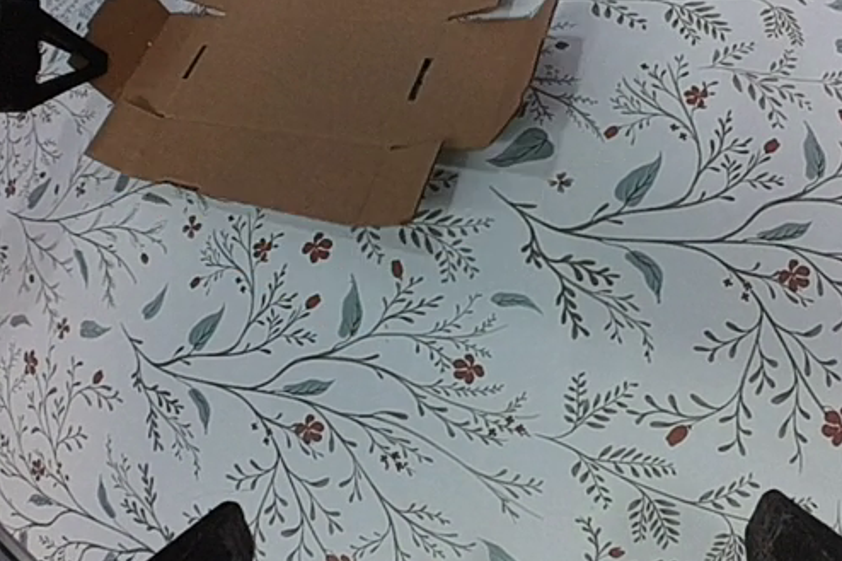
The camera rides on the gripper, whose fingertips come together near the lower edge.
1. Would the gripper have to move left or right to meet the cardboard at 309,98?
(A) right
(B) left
B
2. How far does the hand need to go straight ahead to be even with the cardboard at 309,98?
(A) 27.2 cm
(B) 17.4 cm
A
